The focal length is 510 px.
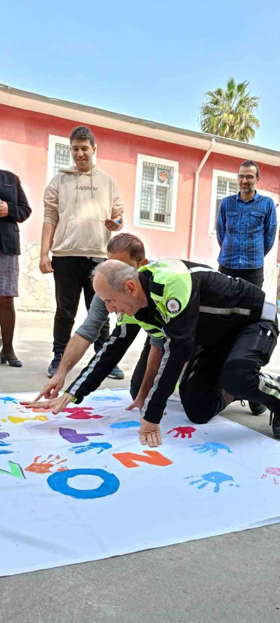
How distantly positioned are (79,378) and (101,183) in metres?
1.67

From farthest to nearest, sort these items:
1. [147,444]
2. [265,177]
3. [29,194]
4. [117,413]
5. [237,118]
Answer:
1. [237,118]
2. [265,177]
3. [29,194]
4. [117,413]
5. [147,444]

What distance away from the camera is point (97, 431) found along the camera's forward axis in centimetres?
218

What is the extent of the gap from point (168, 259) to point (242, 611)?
4.40 ft

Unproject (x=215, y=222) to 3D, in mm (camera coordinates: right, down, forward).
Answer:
(1740, -2060, 11719)

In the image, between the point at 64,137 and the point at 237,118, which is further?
the point at 237,118

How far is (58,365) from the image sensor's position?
3.34 m

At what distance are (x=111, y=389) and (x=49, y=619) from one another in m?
2.09

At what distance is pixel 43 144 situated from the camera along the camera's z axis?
9625 mm

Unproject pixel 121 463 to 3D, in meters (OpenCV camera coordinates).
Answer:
(-0.07, 0.54, 1.80)

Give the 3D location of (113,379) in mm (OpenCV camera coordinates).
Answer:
(-178, 459, 3400)

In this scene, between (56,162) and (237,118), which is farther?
(237,118)

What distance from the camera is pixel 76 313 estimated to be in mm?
3367

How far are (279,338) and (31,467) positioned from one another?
22.6 feet

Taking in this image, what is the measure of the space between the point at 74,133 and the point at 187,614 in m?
2.91

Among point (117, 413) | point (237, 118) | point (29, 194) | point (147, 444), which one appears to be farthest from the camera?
point (237, 118)

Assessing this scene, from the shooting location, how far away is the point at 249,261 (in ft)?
11.1

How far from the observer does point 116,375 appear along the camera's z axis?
3.43 metres

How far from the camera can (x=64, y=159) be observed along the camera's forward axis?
9.86 meters

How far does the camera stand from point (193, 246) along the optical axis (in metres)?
11.4

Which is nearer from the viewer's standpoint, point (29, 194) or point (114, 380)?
point (114, 380)

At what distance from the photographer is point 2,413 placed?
236cm

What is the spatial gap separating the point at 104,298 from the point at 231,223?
181 cm
